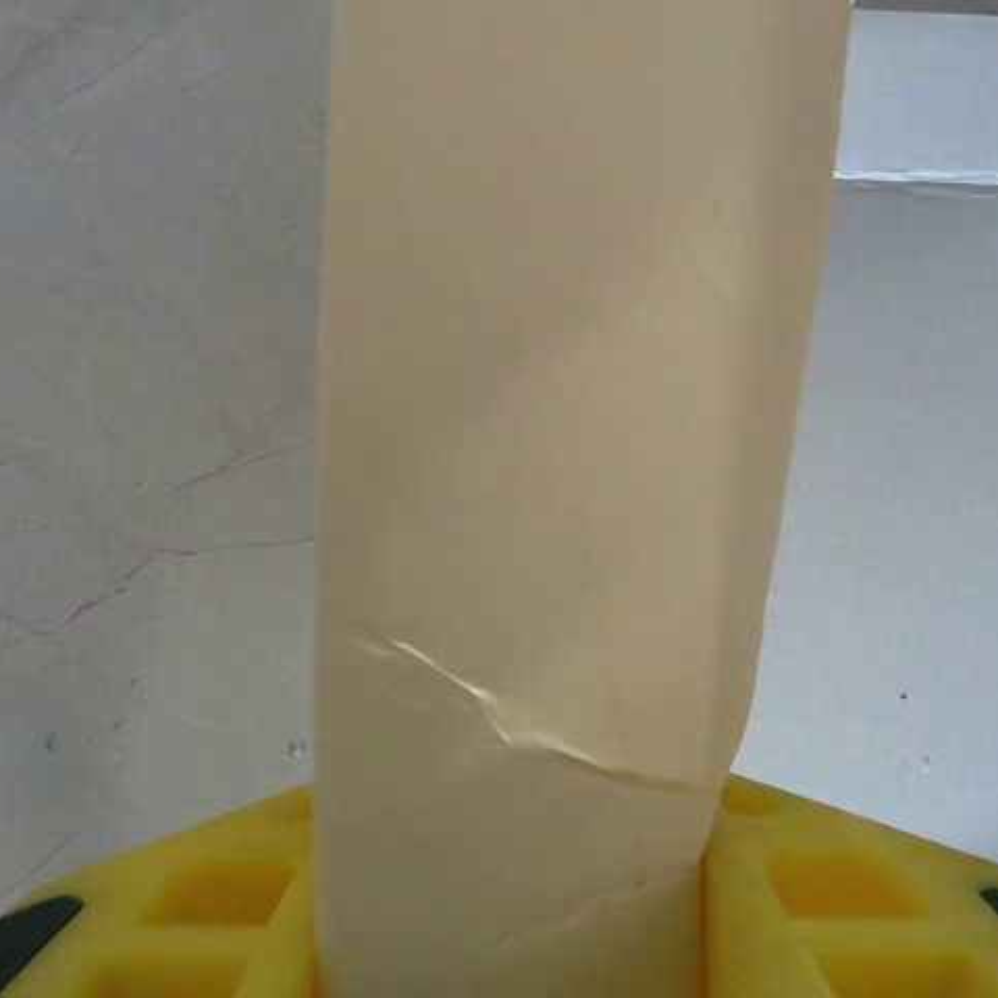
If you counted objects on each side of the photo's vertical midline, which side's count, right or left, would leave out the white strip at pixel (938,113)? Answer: Left
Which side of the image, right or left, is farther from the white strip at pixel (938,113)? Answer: Left
